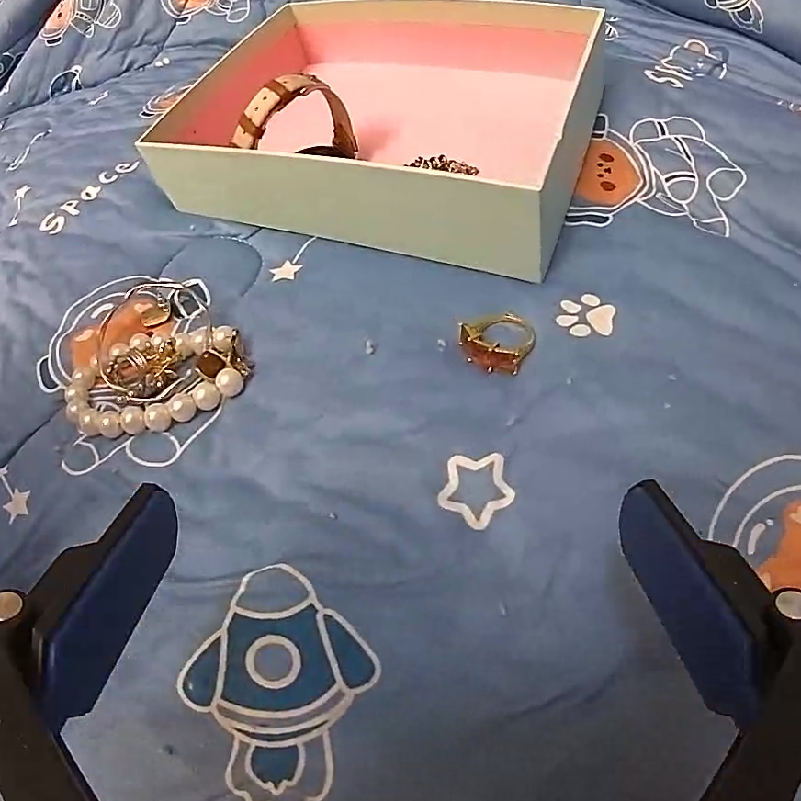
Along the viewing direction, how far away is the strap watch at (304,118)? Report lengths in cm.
31.3cm.

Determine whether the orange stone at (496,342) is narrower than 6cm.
Yes

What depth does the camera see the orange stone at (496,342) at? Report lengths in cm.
Roughly 18.7cm from the viewpoint.

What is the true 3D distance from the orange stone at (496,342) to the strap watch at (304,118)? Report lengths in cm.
That's roughly 19.9cm.

